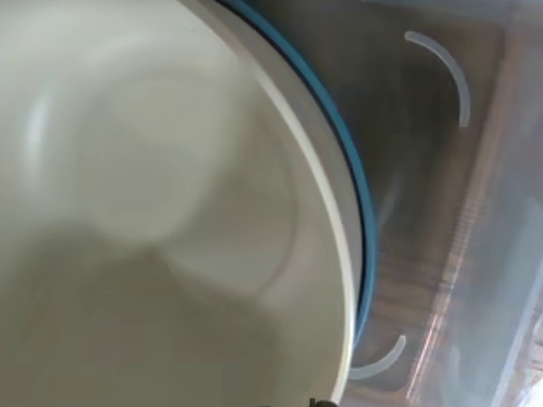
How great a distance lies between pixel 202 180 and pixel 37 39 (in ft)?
0.258

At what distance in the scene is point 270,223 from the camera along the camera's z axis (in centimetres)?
22.8

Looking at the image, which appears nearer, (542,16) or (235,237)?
(542,16)

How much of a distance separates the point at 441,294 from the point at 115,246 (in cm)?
13.8

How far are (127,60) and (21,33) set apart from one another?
3.9 cm

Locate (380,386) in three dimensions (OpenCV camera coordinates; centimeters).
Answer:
(4.8, 8.1, 24.5)

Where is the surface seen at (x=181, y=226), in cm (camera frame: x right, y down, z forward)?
(-3.8, 1.0, 23.9)

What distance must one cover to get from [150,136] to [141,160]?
0.45 inches

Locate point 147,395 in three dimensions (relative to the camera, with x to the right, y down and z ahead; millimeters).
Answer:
(-47, 72, 209)

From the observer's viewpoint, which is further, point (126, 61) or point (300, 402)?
point (126, 61)

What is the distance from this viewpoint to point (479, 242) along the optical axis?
8.46 inches

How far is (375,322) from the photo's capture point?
0.236 m

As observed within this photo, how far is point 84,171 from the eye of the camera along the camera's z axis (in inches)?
9.30

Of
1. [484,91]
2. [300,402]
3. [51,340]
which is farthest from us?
[51,340]

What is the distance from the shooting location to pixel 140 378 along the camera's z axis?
0.215 meters

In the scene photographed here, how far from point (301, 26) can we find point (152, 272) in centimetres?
11.7

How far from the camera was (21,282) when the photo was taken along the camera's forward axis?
0.733 feet

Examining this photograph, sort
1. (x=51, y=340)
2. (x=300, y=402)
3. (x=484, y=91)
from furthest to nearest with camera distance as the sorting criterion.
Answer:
(x=51, y=340)
(x=484, y=91)
(x=300, y=402)

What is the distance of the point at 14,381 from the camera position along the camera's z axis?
20.3 cm

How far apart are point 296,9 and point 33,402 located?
6.71 inches

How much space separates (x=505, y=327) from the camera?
0.223 metres

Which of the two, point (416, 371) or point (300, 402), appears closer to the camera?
point (300, 402)

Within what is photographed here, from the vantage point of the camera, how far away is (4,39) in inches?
7.26
